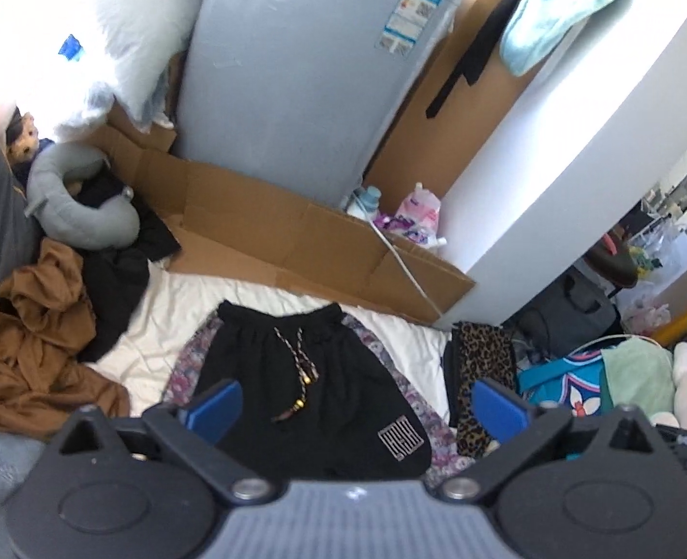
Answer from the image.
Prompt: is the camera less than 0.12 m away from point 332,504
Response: Yes

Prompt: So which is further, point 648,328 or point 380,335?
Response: point 648,328

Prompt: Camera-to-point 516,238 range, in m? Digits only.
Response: 0.706

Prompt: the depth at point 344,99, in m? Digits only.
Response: 0.613

